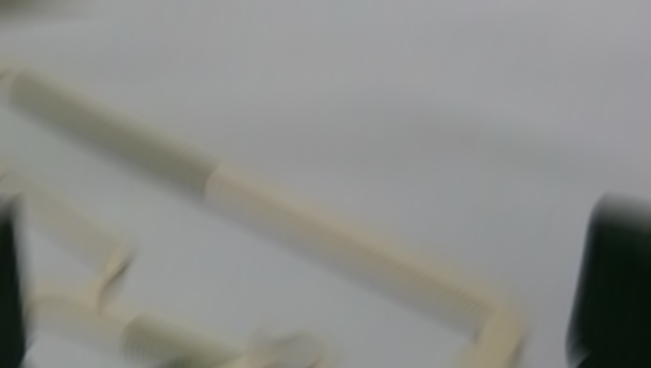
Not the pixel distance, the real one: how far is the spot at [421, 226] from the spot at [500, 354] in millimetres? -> ~59 mm
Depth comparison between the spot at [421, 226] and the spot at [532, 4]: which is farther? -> the spot at [532, 4]
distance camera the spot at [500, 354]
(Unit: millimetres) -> ~206 mm
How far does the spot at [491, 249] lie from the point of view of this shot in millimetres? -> ~239 mm
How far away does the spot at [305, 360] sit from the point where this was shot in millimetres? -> ~209 mm
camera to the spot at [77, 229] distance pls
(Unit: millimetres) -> ~253 mm
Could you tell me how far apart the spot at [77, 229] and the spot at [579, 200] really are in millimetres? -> ~199 mm
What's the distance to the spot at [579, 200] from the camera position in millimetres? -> ~255 mm
